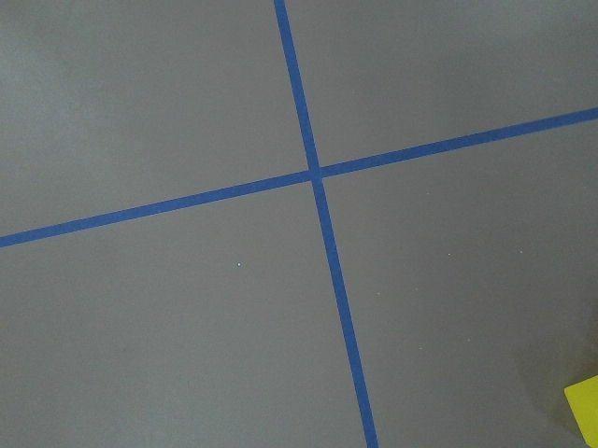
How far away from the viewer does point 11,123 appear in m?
0.42

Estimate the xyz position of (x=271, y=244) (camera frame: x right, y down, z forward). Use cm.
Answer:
(-2.5, 1.7, 39.7)

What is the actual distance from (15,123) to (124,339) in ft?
0.77

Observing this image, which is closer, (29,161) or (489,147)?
(489,147)

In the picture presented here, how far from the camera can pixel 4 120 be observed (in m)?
0.42

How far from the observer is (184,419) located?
1.295ft

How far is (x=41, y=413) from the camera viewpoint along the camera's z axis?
15.88 inches

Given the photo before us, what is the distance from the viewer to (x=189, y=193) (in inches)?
15.90

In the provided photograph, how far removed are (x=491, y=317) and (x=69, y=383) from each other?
0.39m

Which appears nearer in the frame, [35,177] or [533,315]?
[533,315]

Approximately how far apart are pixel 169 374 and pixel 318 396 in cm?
13.7

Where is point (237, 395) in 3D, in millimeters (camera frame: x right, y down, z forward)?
(-55, 154, 393)

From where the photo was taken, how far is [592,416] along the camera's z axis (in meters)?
0.33

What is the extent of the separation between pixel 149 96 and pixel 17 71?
0.449 feet

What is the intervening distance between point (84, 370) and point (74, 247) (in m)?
0.11

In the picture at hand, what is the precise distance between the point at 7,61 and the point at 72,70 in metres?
0.07

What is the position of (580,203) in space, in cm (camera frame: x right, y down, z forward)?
(24.8, -2.0, 38.1)

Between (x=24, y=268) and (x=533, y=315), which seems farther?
(x=24, y=268)

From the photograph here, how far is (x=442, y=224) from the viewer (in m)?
0.39

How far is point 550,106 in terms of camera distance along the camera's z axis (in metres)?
0.39

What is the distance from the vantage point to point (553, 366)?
376 millimetres
